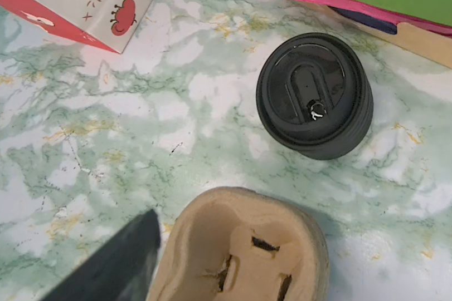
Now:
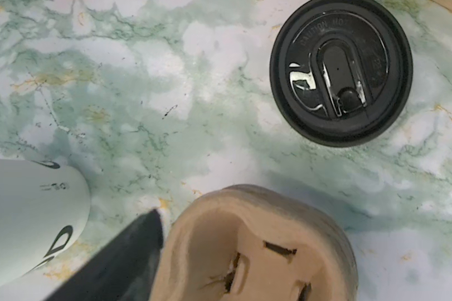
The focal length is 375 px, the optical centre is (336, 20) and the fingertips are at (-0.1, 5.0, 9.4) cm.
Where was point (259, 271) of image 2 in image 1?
[248, 268]
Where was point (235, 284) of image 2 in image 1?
[227, 281]
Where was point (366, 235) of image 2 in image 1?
[342, 240]
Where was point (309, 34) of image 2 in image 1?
[284, 63]
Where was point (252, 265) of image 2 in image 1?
[242, 264]
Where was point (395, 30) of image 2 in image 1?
[351, 56]
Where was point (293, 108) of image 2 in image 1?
[274, 121]
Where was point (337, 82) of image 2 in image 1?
[306, 95]
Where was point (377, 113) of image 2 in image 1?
[339, 117]
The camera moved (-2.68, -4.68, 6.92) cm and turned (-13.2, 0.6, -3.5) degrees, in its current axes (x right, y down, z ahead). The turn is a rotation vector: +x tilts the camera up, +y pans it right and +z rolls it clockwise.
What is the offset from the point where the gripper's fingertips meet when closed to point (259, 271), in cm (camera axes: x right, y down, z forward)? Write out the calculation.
Match in image 1: (248, 268)
Lens distortion: small
Corrected for the turn = (248, 268) rotated by (13.2, -0.6, 3.5) degrees = (243, 154)
Shift in y = 154 − 271 = -117 px
Pixels from centre = 154 − 20 = 134 px
Depth = (focal length × move down − pixels from centre × move ahead) / shift = (375 × (-4.68) − 134 × 6.92) / (-117) = (-1755 − 927.28) / (-117) = -2682.28 / (-117) = 22.9 cm
Right of the camera ≈ -4.8 cm
Down from the camera ≈ 14.5 cm
Offset = (right, down, depth) − fingertips = (-4.8, 14.5, 22.9) − (-0.1, 5.0, 9.4) = (-4.7, 9.5, 13.5) cm
Between the fingers? no
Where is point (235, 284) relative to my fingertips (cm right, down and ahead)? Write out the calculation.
Match in image 1: (227, 281)
Lens distortion: small
Corrected for the turn = (227, 281) rotated by (13.2, -0.6, 3.5) degrees = (224, 163)
Shift in y = 163 − 284 = -121 px
Pixels from centre = 163 − 20 = 143 px
Depth = (focal length × move down − pixels from centre × move ahead) / shift = (375 × (-4.68) − 143 × 6.92) / (-121) = (-1755 − 989.56) / (-121) = -2744.56 / (-121) = 22.7 cm
Right of the camera ≈ -6.2 cm
Down from the camera ≈ 15.1 cm
Offset = (right, down, depth) − fingertips = (-6.2, 15.1, 22.7) − (-0.1, 5.0, 9.4) = (-6.1, 10.1, 13.3) cm
Between the fingers? no
